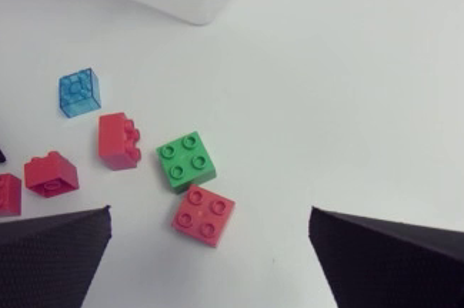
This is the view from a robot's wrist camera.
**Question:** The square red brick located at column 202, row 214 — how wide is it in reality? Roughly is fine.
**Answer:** ~3 cm.

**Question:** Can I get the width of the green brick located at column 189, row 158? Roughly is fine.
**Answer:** ~3 cm.

